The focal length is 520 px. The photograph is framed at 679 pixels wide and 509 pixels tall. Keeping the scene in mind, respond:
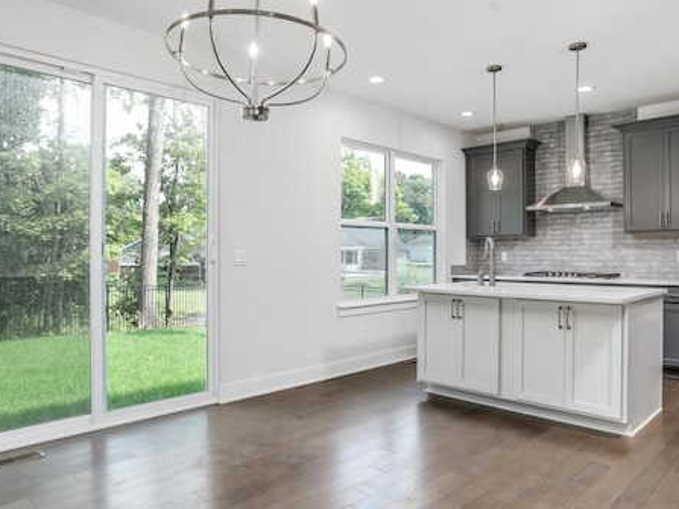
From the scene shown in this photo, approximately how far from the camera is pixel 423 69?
14.7ft

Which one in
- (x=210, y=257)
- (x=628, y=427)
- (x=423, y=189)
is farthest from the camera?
(x=423, y=189)

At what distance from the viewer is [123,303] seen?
3689 millimetres

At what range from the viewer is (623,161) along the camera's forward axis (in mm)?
5424

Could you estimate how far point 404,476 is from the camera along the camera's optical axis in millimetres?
2735

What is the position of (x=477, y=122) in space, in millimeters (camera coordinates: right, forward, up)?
(1691, 6287, 1616)

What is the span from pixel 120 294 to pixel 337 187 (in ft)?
7.40

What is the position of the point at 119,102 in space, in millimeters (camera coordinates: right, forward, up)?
(-1559, 3661, 1076)

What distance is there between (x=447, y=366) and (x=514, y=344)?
61cm

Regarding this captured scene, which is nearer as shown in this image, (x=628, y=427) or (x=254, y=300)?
(x=628, y=427)

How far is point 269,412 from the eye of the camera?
12.6 ft

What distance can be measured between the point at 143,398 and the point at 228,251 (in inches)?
49.5

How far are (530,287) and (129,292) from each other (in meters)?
3.03

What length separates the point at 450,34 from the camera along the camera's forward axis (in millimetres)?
3751

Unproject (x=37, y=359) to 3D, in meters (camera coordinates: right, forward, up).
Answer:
(-1.93, 3.31, -0.67)

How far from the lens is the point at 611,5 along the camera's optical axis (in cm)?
326

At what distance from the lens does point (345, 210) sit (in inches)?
208

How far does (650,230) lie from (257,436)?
444 cm

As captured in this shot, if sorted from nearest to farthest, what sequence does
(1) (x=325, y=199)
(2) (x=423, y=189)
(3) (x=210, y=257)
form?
1. (3) (x=210, y=257)
2. (1) (x=325, y=199)
3. (2) (x=423, y=189)

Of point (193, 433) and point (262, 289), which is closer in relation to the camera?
point (193, 433)

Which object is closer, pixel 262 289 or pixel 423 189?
pixel 262 289

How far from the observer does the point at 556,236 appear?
624 cm

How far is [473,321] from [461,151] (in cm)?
333
